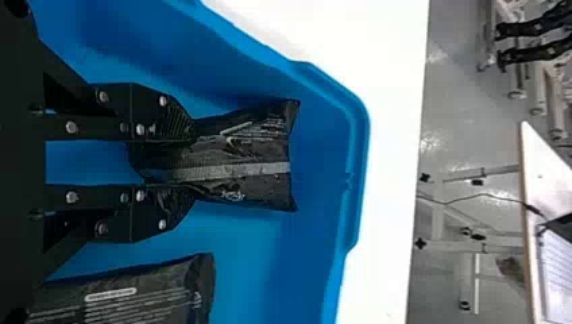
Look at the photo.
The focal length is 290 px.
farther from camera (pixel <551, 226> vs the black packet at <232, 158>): pixel <551, 226>
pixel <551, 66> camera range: 3.6m
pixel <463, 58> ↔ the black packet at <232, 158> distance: 2.8m
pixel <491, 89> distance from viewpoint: 2.6m
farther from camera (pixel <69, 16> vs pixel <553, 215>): pixel <553, 215>
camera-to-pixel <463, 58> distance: 2.4m
